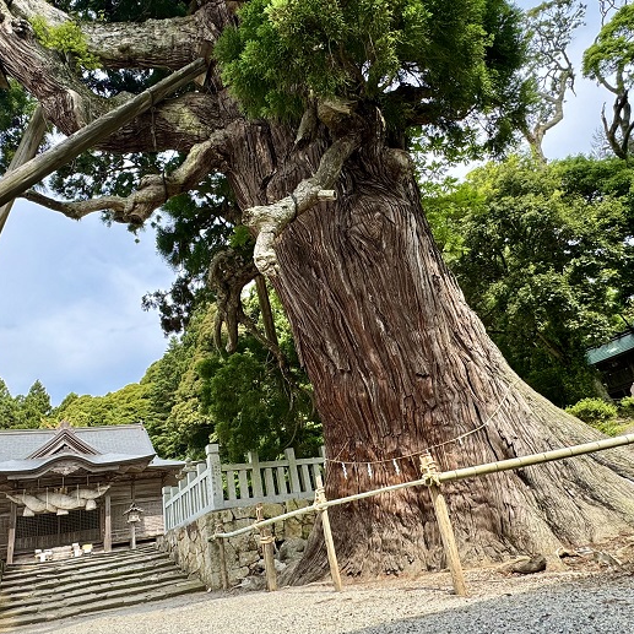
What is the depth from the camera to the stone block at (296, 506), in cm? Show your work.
Edge pixels: (285, 508), (312, 501)
Real span parallel to the image plane: about 35.2 cm
Span in the image = sqrt((312 - 285)^2 + (508 - 501)^2) = 28 px
Focal length: about 470 px
Depth = focal length * real span / span in the image = 470 * 35.2 / 28 = 590.9 cm
